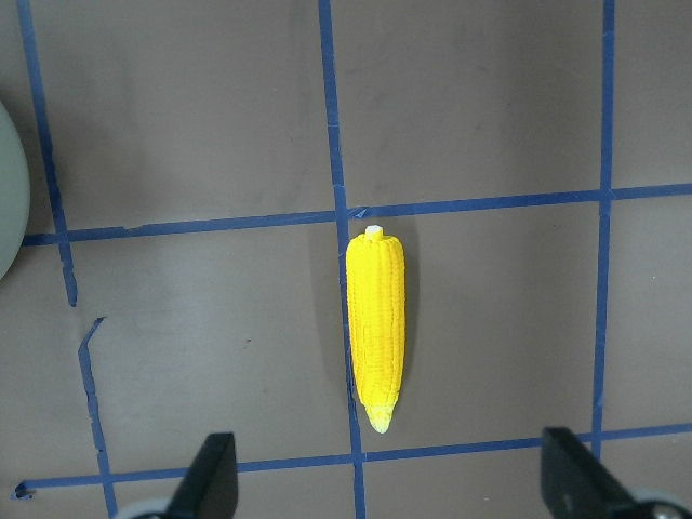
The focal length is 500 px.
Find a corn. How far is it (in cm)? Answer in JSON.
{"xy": [373, 253], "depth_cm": 40.3}
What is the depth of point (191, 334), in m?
0.46
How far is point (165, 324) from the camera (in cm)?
45.7
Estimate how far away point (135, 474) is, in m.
0.48
